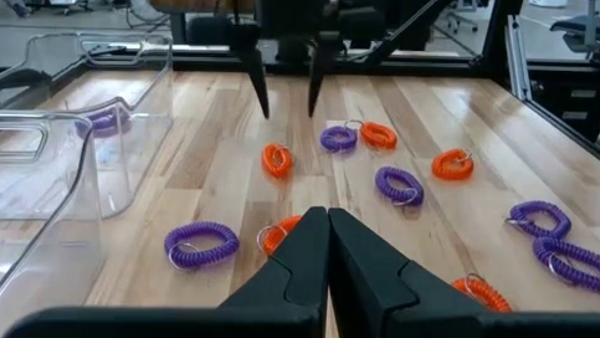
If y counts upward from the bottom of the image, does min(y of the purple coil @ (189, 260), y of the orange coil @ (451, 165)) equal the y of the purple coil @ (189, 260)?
Yes
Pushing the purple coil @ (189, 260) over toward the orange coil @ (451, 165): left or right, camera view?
Right
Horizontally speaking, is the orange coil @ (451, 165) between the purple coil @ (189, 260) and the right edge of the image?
Yes
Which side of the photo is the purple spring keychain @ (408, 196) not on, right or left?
Left
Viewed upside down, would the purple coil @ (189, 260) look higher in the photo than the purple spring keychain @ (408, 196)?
Yes
